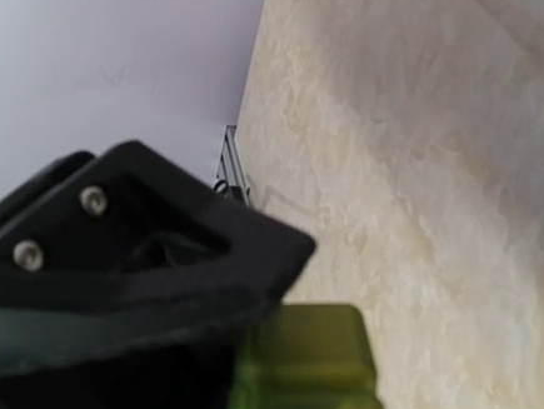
Find the distance between pixel x=497, y=392 and the camera. (in inches) -> 9.0
the camera and pixel x=23, y=145 more than 49 inches apart? -> nope
Which object has the greater depth, pixel x=523, y=360 or pixel x=130, y=91? -> pixel x=130, y=91
